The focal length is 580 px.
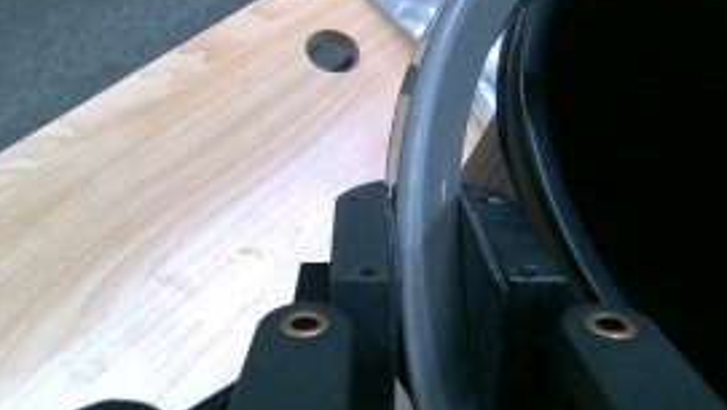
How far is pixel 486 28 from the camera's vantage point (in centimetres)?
11.3

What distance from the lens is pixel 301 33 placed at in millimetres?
525

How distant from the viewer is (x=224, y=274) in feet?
1.340

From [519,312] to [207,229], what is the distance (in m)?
0.372

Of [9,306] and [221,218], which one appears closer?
[9,306]

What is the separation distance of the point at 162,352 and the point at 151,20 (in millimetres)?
1112

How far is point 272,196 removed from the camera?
0.444 metres

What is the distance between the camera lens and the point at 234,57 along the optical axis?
1.627 ft

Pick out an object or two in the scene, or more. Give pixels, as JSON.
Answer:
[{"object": "ring", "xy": [433, 148]}]

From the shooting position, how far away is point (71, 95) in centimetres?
117.5

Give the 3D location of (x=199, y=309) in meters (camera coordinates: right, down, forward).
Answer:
(-0.110, 0.070, 0.394)

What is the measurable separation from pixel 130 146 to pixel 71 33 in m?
0.974

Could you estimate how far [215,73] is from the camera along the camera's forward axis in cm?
48.4

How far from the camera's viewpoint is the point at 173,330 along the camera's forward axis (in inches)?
15.14

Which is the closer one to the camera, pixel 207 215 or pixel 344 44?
pixel 207 215

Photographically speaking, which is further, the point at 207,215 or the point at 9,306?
the point at 207,215

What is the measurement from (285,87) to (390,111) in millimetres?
92

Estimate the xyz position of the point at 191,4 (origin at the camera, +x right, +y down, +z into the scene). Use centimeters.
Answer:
(-39.7, -46.6, 134.6)
